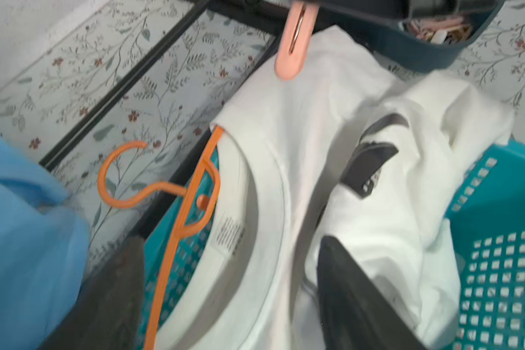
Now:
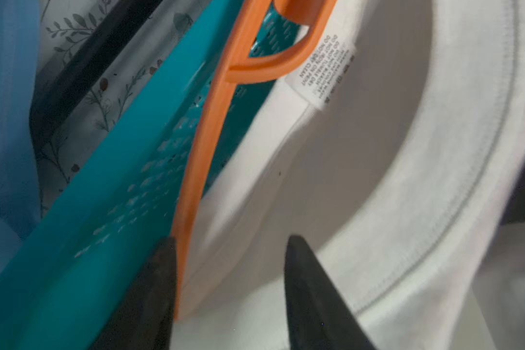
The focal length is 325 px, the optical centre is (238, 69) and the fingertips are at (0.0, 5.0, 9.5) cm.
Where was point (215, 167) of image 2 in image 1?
[171, 295]
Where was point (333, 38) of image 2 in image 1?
[230, 219]
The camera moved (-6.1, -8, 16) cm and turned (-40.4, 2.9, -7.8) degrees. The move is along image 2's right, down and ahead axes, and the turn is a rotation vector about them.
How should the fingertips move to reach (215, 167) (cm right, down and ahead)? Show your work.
Match in image 1: (171, 295)
Lens distortion: small, but non-square pixels can throw off triangulation
Depth: about 11.6 cm
Right of the camera: about -0.8 cm
Down from the camera: about 3.3 cm
From the fingertips = (right, down, depth) - fingertips = (-0.8, 3.3, 11.6) - (0.0, 5.0, 9.5) = (-0.8, -1.7, 2.1) cm
Between the fingers? no
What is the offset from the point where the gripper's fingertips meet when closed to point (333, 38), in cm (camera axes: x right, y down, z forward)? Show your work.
Match in image 1: (230, 219)
Lens distortion: small
Without the rotation = (230, 219) rotated by (40.4, -2.9, 7.8) degrees = (210, -25)
Shift in x = 210 - 333 = -123 px
Pixels from centre = 210 - 238 = -28 px
Depth = (focal length * move right - pixels from centre * move ahead) / shift = (325 * (-6.1) - (-28) * 16) / (-123) = (-1982.5 - (-448)) / (-123) = -1534.5 / (-123) = 12.5 cm
Right of the camera = (x - centre x) * depth / focal length = (333 - 238) * 12.5 / 325 = 3.7 cm
Down from the camera = (y - centre y) * depth / focal length = (38 - 69) * 12.5 / 325 = -1.2 cm
From the fingertips = (right, down, depth) - fingertips = (3.7, -1.2, 12.5) - (0.0, 5.0, 9.5) = (3.7, -6.2, 3.0) cm
Between the fingers? no
